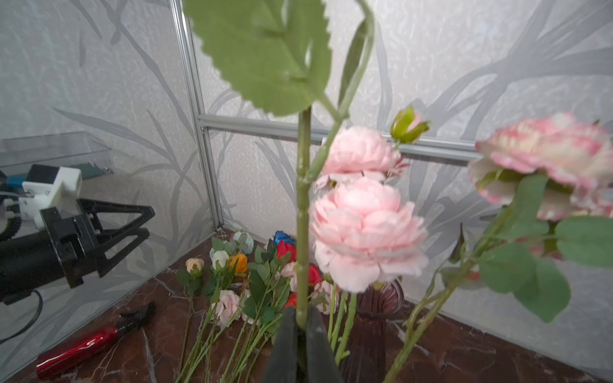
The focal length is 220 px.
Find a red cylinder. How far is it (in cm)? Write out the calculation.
Position in the image: (71, 353)
Edge pixels: (71, 341), (82, 362)
Apparent span = √((82 - 71)² + (362 - 341)²) = 24 px
Real span ≈ 4.6 cm
Distance = focal length × real span / apparent span = 220 × 4.6 / 24 = 42.2 cm
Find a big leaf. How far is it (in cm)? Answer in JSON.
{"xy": [543, 296], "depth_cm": 15.3}
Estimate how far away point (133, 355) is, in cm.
46.1
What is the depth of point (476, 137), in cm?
41.3
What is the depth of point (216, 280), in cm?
62.3
